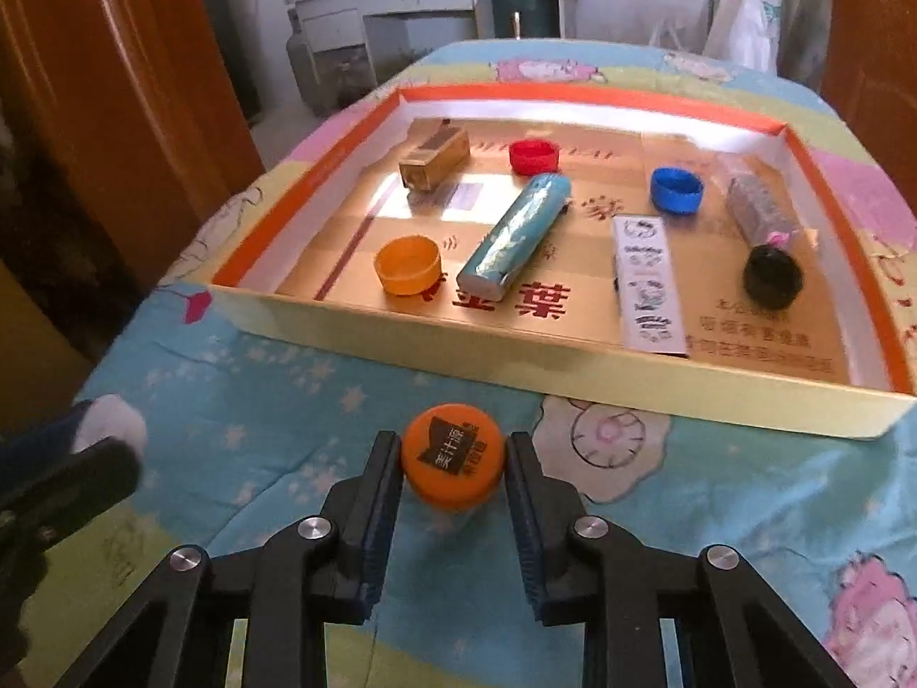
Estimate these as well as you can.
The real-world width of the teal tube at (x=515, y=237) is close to 22 millimeters.
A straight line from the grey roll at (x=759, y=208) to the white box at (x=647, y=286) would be 85 millimeters long.
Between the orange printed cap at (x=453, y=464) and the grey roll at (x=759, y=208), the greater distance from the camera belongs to the grey roll.
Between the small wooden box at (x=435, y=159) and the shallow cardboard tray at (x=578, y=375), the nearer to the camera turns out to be the shallow cardboard tray.
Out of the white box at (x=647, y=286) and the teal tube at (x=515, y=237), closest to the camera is the white box.
